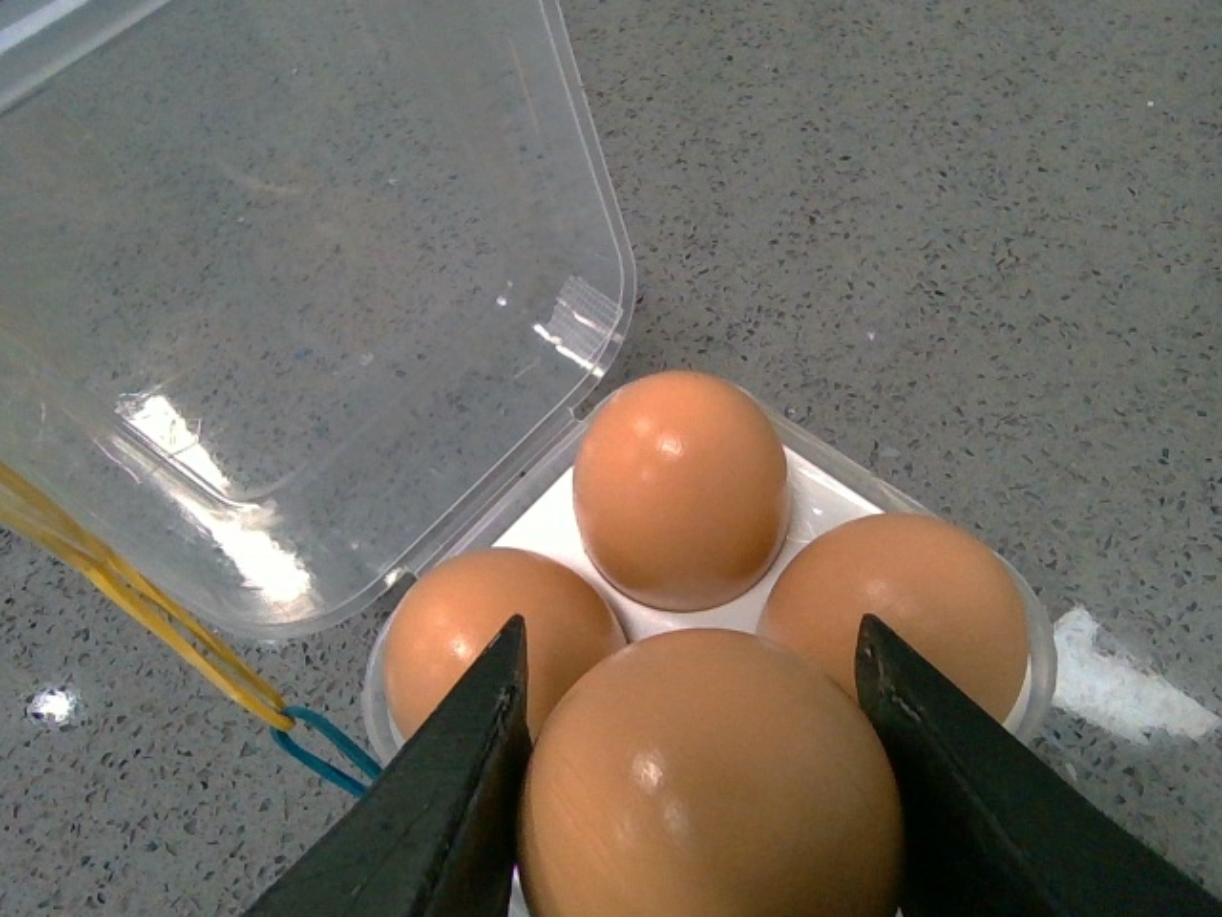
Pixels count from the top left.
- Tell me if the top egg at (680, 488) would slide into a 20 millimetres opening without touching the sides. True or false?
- False
